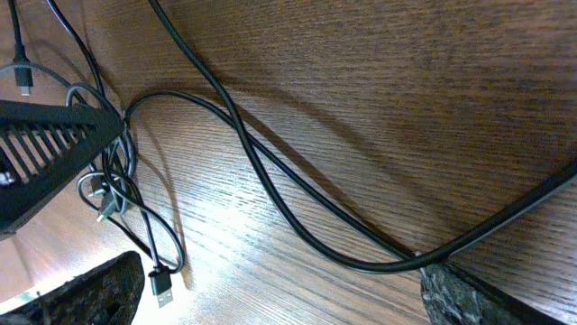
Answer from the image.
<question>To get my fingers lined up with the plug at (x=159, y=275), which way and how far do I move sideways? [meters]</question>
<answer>0.095 meters to the left</answer>
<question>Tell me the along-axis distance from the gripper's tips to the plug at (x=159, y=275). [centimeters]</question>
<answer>8.9 centimeters</answer>
